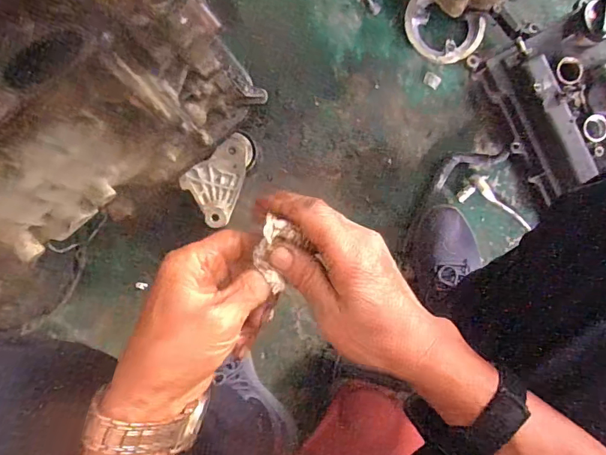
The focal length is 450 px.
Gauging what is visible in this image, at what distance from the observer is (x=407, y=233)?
2.145ft

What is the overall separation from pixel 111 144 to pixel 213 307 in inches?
10.82

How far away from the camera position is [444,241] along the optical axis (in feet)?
2.05

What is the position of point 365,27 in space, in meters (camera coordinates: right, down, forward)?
(0.098, -0.300, 0.679)

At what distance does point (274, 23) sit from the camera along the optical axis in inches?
27.60

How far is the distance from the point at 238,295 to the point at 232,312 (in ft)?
0.04

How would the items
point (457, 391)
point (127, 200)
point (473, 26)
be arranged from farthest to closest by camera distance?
point (127, 200) > point (473, 26) > point (457, 391)

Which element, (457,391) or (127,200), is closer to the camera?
(457,391)

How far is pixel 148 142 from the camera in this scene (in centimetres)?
50.2

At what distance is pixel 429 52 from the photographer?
0.66m

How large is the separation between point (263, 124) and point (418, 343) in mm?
499

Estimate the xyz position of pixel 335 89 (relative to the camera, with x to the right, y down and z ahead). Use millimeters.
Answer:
(53, -210, 691)

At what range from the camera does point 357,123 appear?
68.1cm

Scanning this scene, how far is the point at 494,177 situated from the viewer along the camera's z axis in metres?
0.67

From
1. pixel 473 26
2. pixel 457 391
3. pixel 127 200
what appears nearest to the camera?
pixel 457 391

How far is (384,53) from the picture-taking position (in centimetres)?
68.0

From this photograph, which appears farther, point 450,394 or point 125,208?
point 125,208

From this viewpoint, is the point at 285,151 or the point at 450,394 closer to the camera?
the point at 450,394

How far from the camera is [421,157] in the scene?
2.226 feet

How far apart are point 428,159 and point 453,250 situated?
0.15 metres

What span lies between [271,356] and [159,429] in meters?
0.43

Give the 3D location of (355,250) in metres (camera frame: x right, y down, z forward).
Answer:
(0.033, 0.014, 0.269)

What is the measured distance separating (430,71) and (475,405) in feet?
1.75
